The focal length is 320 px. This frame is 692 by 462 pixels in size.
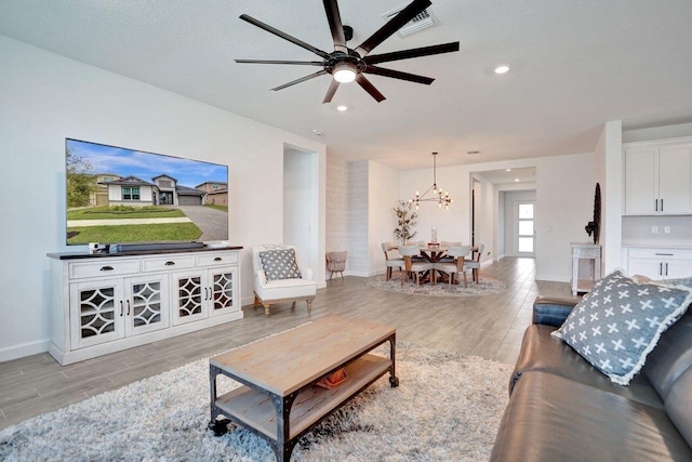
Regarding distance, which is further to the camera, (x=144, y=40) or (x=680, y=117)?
(x=680, y=117)

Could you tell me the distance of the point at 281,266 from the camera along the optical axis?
454 centimetres

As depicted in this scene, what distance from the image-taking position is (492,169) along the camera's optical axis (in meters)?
7.90

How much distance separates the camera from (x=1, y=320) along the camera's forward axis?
2.82 meters

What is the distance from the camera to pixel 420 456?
1.63 meters

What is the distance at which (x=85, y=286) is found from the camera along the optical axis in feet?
9.29

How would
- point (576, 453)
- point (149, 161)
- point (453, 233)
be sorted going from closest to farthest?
point (576, 453), point (149, 161), point (453, 233)

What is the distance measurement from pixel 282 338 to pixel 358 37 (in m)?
2.51

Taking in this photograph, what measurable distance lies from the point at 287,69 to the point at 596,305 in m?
3.29

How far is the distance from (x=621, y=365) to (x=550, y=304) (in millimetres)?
806

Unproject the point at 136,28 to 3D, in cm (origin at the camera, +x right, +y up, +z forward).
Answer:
(-175, 169, 265)

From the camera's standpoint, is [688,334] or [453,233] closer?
[688,334]

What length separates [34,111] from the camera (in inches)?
116

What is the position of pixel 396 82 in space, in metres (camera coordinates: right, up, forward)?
(0.57, 1.67, 3.57)

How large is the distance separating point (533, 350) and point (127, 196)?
384 cm

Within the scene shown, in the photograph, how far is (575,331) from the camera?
1.86m

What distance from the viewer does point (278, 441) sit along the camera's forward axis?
1.49m

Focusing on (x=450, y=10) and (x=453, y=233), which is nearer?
(x=450, y=10)

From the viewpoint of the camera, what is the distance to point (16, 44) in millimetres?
2852

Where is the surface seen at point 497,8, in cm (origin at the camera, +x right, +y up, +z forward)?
(113, 165, 235)

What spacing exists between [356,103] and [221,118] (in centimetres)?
193

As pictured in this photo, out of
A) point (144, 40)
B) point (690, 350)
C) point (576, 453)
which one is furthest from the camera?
point (144, 40)

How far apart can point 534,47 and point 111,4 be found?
11.4ft
